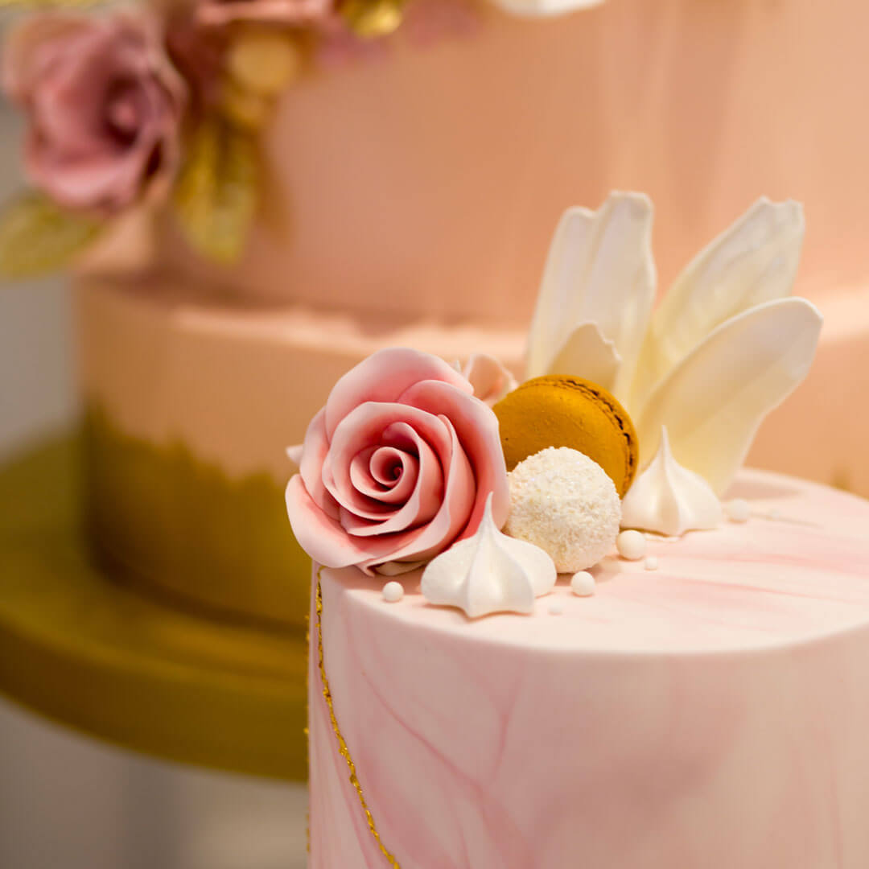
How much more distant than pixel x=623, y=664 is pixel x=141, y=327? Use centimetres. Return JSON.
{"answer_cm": 29.5}
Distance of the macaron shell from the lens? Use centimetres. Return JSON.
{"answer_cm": 47.7}
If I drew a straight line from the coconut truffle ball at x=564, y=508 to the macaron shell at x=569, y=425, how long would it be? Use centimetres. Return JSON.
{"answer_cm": 3.3}
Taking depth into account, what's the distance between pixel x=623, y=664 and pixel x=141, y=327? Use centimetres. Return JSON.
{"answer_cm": 35.3}
